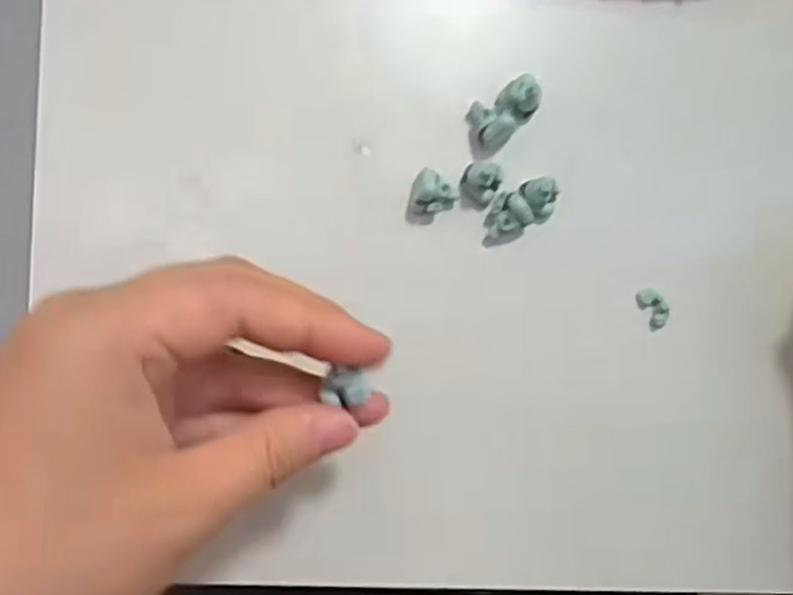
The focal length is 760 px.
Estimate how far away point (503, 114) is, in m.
0.229
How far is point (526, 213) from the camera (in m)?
0.229
